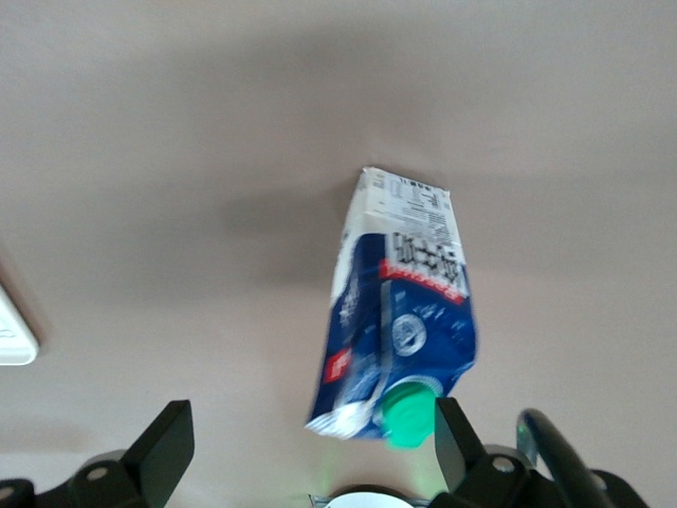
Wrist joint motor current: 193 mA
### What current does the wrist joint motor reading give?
The wrist joint motor current is 193 mA.

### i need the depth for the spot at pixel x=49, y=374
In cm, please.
53.7 centimetres

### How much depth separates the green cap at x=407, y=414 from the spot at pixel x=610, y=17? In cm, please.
7.8 centimetres

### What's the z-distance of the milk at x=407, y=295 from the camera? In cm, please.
20.2 centimetres

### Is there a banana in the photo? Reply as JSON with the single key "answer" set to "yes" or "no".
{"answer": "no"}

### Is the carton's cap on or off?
The cap is on the carton.

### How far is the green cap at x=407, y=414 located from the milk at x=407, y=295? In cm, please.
5.6 centimetres

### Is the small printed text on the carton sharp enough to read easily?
No, the small print is too blurry to read easily.

